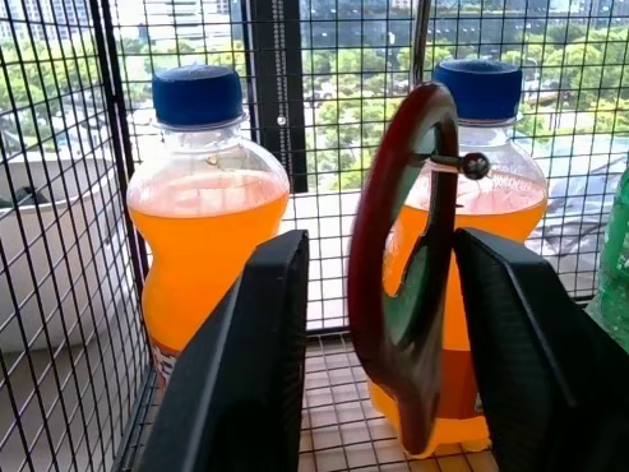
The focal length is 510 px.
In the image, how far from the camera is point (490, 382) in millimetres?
77

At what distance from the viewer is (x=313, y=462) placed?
10.37 inches

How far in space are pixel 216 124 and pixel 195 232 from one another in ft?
0.13

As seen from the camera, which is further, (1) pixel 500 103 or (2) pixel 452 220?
(1) pixel 500 103

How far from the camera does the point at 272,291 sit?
74 mm

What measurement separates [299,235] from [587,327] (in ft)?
0.17

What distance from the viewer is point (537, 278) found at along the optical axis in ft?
0.24

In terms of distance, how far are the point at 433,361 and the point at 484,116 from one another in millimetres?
97

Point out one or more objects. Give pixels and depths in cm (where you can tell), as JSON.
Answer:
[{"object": "small hook", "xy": [477, 166], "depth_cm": 8.2}, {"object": "red bottle opener", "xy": [405, 274]}]

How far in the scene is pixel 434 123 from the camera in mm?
81

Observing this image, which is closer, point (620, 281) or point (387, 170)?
point (387, 170)

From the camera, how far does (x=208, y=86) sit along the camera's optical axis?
17.3 centimetres

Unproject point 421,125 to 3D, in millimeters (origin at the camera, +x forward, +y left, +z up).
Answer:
(78, -17, 17)

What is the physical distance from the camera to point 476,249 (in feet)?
0.29

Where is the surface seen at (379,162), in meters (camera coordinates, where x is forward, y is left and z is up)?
(0.077, -0.010, 0.011)

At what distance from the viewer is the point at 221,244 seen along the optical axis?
19.0 cm

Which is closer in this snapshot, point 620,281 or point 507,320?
point 507,320

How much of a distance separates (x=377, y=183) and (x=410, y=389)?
0.05 m
